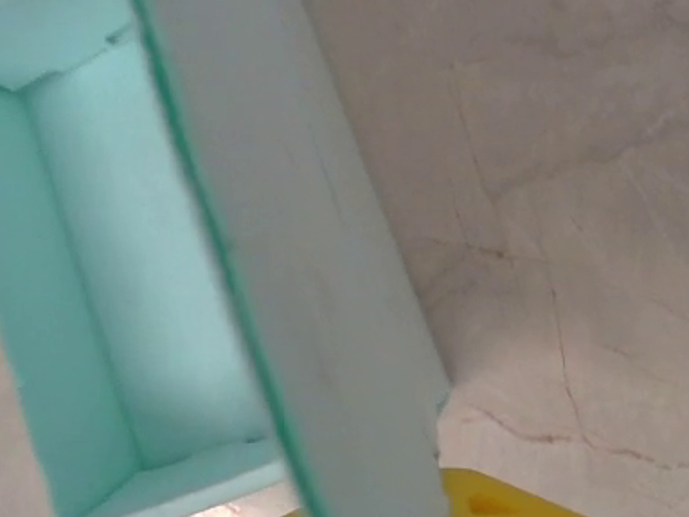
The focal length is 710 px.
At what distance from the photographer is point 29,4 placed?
8.16 inches

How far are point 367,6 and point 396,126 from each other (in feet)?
0.129

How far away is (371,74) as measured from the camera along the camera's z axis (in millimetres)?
215

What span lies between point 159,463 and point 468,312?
0.353 feet

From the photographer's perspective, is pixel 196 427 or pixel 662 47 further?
pixel 196 427

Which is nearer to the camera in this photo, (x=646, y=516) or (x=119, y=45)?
(x=646, y=516)

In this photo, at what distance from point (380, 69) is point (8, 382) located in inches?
6.44

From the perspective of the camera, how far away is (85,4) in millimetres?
214

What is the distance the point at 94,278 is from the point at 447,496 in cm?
18.3

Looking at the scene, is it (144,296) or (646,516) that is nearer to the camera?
(646,516)

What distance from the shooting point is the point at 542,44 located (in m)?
0.200

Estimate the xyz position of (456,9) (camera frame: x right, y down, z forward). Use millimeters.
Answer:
(34, -75, 208)

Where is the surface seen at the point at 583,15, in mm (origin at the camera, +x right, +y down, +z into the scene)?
(69, -70, 196)

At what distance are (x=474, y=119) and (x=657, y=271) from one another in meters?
0.068

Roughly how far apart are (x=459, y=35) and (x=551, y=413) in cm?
11.4

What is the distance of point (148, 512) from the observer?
0.187 metres

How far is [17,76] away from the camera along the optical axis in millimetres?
233

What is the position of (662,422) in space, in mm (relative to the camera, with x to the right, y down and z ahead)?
(88, 45, 187)

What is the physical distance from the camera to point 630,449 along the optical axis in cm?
18.9

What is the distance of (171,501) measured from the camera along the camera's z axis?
0.187 metres

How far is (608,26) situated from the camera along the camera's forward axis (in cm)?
19.4
